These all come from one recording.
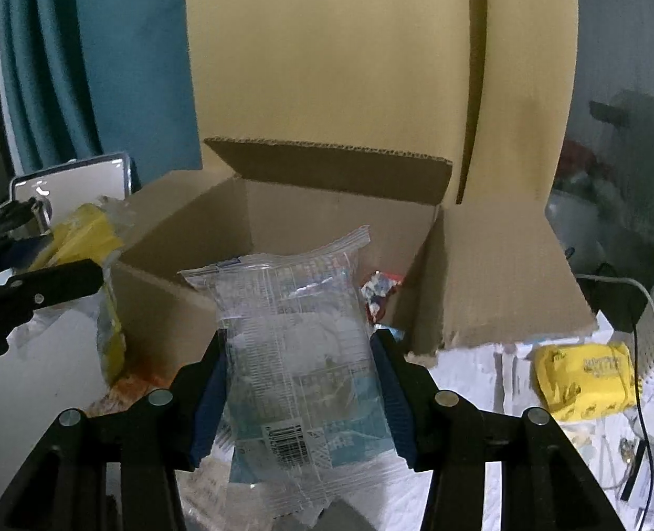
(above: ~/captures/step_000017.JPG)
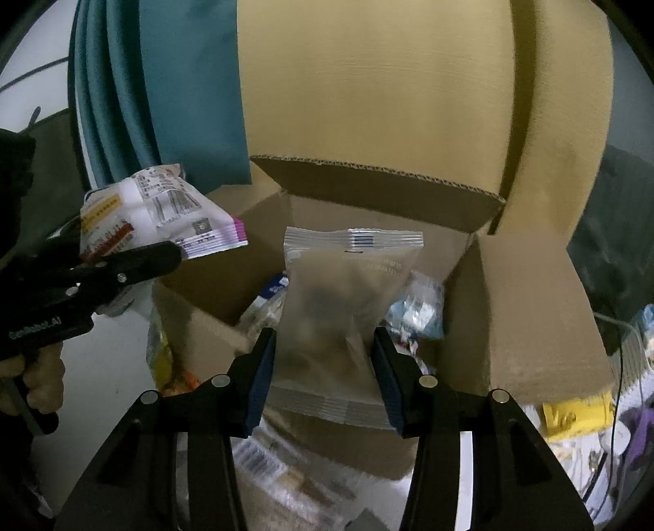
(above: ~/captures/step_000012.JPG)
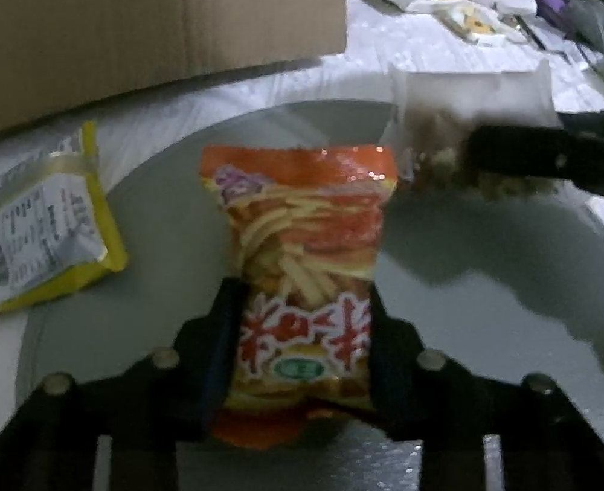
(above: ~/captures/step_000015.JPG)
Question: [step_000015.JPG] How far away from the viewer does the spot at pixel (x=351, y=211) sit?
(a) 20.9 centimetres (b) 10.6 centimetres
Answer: b

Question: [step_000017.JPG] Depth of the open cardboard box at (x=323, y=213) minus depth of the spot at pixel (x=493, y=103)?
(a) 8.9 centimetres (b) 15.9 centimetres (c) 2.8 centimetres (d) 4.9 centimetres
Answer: b

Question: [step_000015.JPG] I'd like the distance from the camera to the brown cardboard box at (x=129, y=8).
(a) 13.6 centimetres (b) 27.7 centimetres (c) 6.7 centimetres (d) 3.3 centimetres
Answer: a

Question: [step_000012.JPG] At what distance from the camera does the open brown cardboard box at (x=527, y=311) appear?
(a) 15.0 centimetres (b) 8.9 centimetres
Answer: a

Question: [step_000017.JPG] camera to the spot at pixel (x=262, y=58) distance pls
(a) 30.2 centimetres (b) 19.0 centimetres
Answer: a

